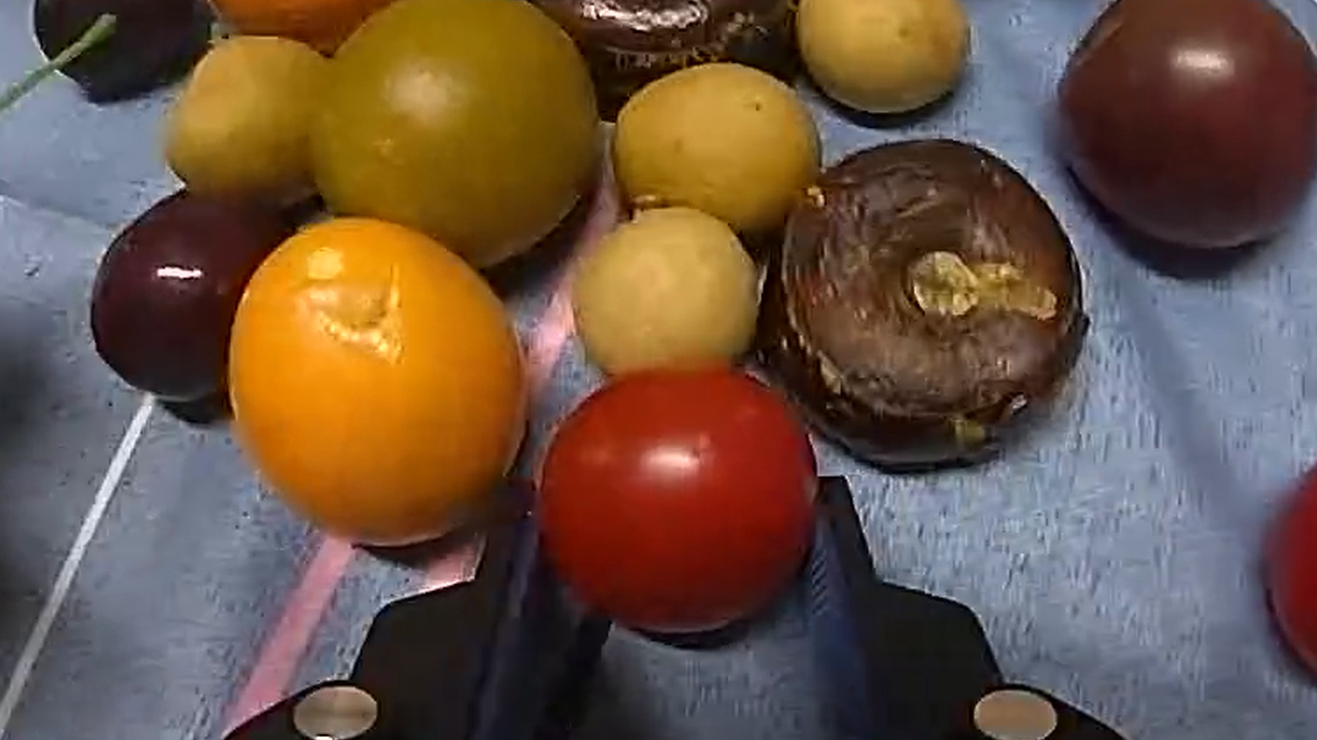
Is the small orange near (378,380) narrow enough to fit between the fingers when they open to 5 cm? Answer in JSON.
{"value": true}
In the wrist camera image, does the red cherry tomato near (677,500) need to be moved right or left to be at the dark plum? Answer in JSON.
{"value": "right"}
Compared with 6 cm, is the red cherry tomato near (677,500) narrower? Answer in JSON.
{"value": true}
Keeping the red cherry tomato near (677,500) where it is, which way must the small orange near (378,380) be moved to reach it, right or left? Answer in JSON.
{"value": "right"}
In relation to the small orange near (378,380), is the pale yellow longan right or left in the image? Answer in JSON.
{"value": "right"}
